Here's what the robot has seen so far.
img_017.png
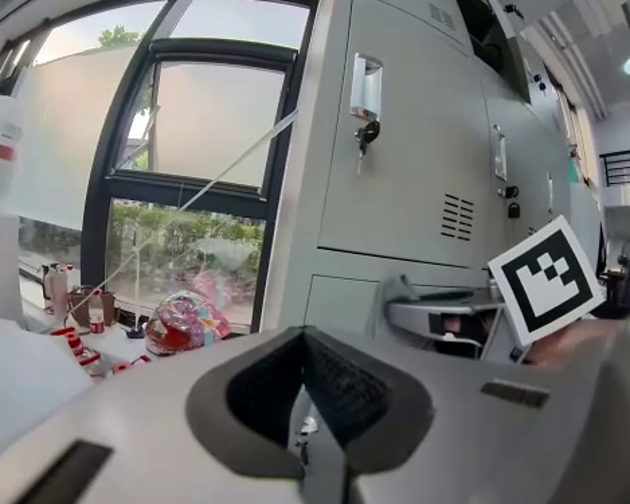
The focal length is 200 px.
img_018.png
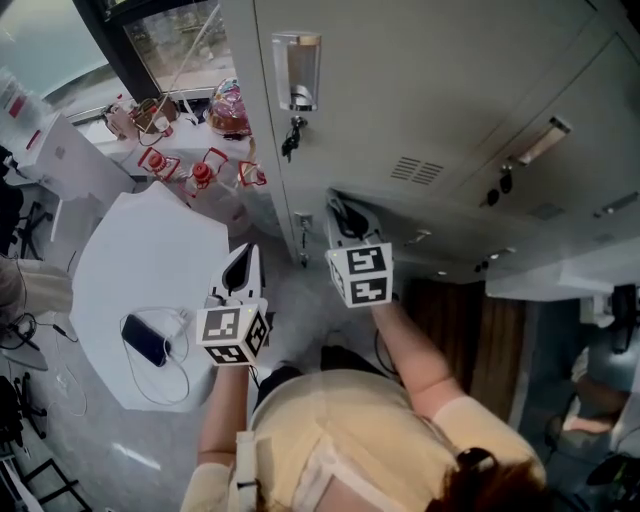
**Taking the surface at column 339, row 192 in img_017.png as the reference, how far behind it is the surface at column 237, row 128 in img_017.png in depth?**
about 0.650 m

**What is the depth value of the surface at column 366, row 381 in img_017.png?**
about 0.068 m

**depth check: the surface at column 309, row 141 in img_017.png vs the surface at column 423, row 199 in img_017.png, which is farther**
the surface at column 423, row 199 in img_017.png

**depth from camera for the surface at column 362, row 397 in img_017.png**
about 0.069 m

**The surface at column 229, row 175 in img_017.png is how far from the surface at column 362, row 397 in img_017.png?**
about 0.976 m

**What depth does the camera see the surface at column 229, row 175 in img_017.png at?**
about 0.850 m

